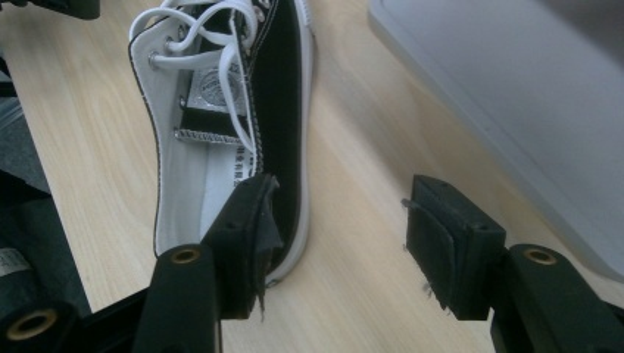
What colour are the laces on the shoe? White
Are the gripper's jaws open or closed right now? They're open
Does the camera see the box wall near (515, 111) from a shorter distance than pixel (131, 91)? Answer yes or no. yes
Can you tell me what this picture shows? A gripper's two black fingers are over a light wooden table, with a black and white lace-up shoe on the left and part of a grey tray or box on the right.
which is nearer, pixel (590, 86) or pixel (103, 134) pixel (590, 86)
